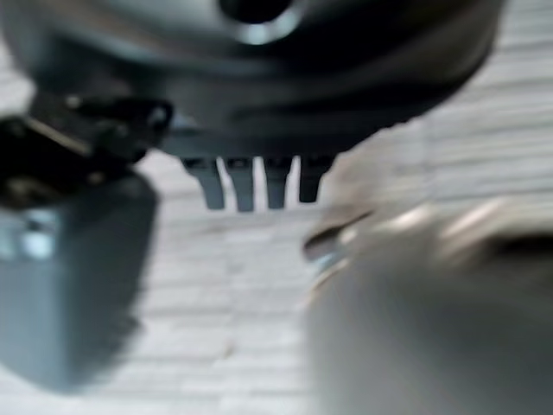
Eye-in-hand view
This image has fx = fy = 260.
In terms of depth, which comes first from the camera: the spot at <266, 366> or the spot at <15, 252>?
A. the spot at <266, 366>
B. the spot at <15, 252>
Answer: B
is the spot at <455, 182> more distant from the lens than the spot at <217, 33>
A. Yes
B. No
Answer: A
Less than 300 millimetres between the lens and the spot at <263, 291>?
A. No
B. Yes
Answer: A
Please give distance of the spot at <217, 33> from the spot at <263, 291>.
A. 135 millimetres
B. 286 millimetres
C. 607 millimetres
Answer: C
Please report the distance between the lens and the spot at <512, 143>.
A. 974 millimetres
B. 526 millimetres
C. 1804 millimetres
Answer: B
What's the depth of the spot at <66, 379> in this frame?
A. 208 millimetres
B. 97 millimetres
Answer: B
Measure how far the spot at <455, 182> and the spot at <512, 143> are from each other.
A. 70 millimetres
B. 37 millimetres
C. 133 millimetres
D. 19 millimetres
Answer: C
